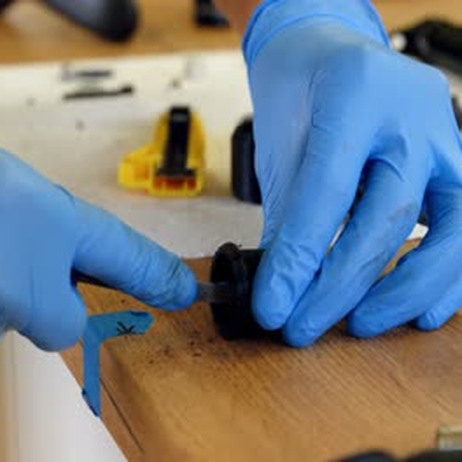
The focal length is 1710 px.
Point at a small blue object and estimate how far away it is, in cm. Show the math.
Position in the image: (95, 342)
Opposite edges: (84, 399), (128, 310)
Size in the image = √((128 - 84)² + (399 - 310)²) = 99 px
Physical size ≈ 4.0 cm
Depth = focal length × physical size / size in the image = 1710 × 4.0 / 99 = 69.1 cm
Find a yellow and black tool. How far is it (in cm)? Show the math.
Position in the image: (168, 158)
Opposite edges: (142, 189), (198, 119)
Size in the image = √((198 - 142)² + (189 - 119)²) = 90 px
Physical size ≈ 4.4 cm
Depth = focal length × physical size / size in the image = 1710 × 4.4 / 90 = 83.6 cm
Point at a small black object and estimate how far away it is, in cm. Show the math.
Position in the image: (240, 284)
Opposite edges: (233, 244), (237, 338)
Size in the image = √((237 - 233)² + (338 - 244)²) = 94 px
Physical size ≈ 3.8 cm
Depth = focal length × physical size / size in the image = 1710 × 3.8 / 94 = 69.1 cm
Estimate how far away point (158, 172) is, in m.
0.83
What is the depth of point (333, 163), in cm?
69.3
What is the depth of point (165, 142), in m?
0.86
